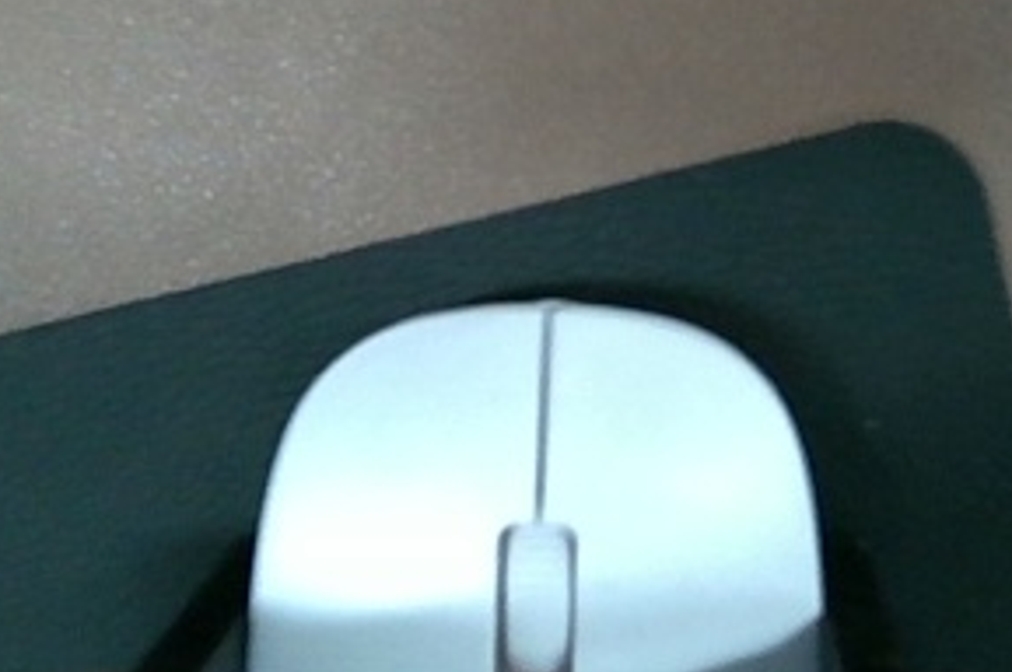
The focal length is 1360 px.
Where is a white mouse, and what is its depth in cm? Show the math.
Location: (537, 603)
Opposite edges: (250, 631), (817, 631)
Span in pixels = 817 - 250 = 567 px
Real span ≈ 5.5 cm
Depth = focal length × real span / span in pixels = 1360 × 5.5 / 567 = 13.2 cm
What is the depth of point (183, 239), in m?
0.15
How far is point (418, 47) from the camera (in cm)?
15.3
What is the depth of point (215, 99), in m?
0.15
